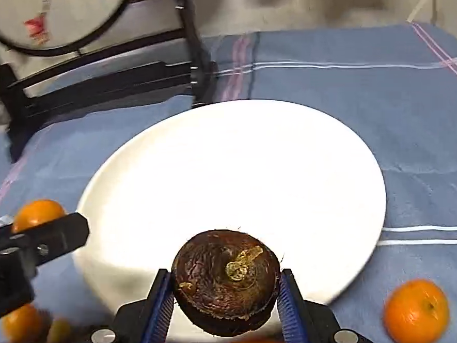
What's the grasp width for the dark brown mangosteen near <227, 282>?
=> 3.8 centimetres
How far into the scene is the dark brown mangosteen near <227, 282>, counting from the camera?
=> 11.0 centimetres
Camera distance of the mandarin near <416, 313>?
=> 15.1 centimetres
